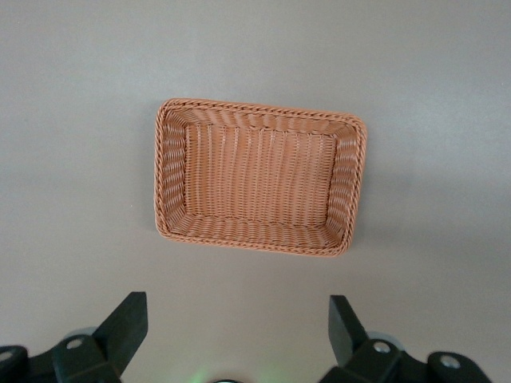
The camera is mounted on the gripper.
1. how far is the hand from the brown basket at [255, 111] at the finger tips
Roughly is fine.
It measures 39 cm.
